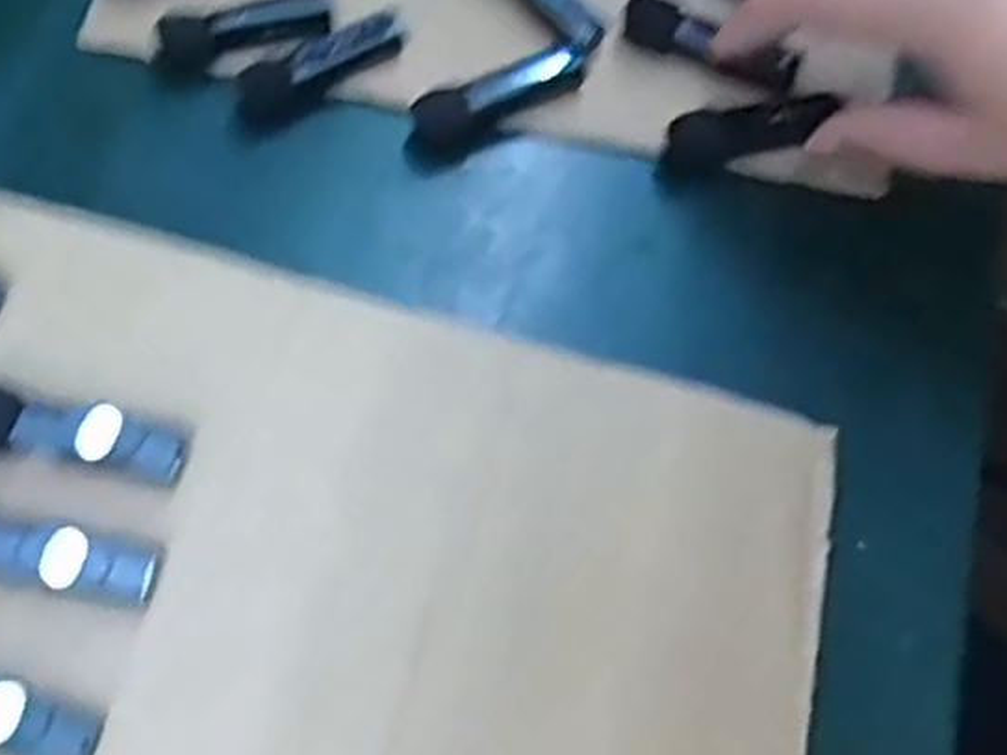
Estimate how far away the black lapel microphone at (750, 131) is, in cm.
41.2
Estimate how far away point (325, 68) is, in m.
0.417
